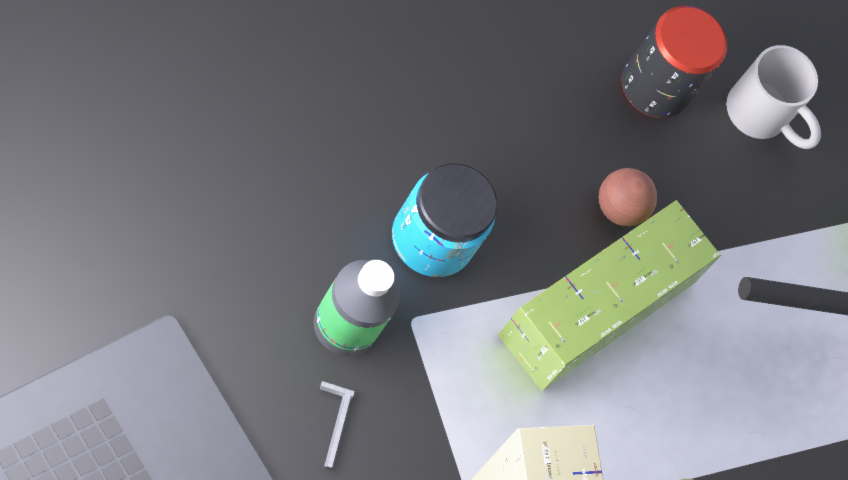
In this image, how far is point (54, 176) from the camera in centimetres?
239.9

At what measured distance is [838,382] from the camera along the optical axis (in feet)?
8.297

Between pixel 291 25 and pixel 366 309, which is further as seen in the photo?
pixel 291 25

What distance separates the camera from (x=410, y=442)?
2.388 m

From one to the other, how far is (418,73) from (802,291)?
435 mm

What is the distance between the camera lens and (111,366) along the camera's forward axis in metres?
2.329

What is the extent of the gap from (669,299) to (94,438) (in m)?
0.580

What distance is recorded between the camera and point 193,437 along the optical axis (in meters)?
2.323

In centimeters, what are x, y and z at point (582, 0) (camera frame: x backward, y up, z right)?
(-262.3, 24.3, 16.1)

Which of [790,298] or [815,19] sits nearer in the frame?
[790,298]

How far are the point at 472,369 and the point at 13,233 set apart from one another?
0.446 meters

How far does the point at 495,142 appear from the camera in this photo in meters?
2.534

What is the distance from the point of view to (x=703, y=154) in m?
2.590

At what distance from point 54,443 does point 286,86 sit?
436 millimetres

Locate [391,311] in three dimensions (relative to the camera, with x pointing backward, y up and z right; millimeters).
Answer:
(-2335, -65, -29)

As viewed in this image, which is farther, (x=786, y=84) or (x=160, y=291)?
(x=786, y=84)

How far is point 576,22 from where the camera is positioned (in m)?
2.611
